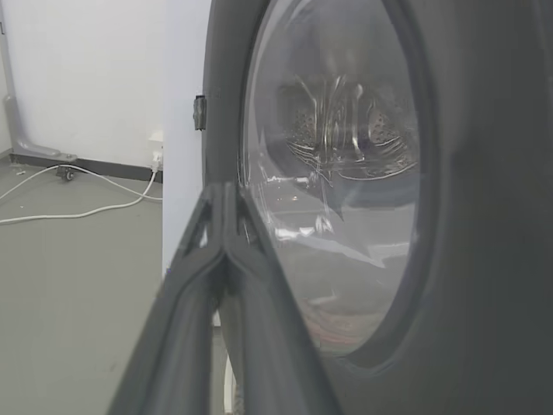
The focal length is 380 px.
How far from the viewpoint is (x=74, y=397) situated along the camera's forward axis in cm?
62.5

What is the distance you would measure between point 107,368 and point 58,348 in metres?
0.11

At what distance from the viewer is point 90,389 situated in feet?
2.10

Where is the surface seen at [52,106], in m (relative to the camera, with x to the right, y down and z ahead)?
(-0.735, -0.327, 1.159)

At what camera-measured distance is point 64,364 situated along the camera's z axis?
67.3 cm

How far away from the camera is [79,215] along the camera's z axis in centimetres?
105.0

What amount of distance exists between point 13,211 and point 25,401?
0.62m

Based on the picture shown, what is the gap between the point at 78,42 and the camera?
1.04 m

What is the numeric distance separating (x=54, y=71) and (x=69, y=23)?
167 millimetres

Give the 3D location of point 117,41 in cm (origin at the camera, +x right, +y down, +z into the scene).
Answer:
(-46.3, -48.3, 103.0)

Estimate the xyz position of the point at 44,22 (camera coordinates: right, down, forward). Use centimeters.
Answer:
(-68.2, -54.1, 100.7)

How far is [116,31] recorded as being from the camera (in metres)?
1.01

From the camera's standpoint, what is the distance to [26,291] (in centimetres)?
79.4

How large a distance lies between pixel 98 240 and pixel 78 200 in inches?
8.86

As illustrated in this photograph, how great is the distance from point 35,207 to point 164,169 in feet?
2.34

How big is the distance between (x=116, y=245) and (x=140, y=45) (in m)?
0.57

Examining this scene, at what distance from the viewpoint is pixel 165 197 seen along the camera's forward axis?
0.61 meters

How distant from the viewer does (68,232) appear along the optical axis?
97.9 cm
